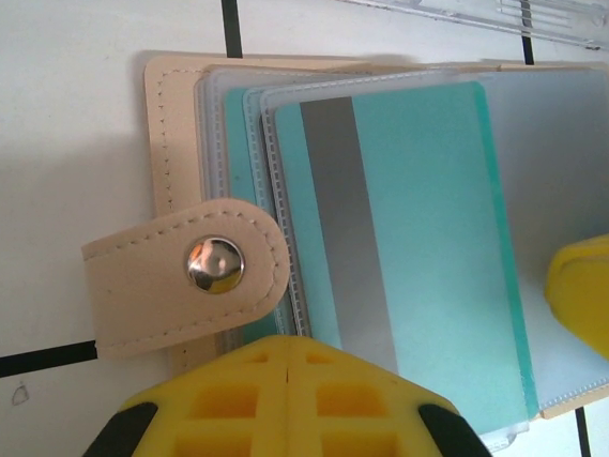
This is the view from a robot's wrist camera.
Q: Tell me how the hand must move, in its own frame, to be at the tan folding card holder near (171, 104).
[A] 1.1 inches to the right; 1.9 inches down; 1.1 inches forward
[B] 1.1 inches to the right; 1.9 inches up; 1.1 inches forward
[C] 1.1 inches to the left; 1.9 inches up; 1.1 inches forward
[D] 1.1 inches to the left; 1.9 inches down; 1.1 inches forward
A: [C] 1.1 inches to the left; 1.9 inches up; 1.1 inches forward
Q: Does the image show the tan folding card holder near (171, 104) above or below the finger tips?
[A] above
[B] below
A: [A] above
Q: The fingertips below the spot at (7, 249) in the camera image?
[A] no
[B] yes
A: [B] yes
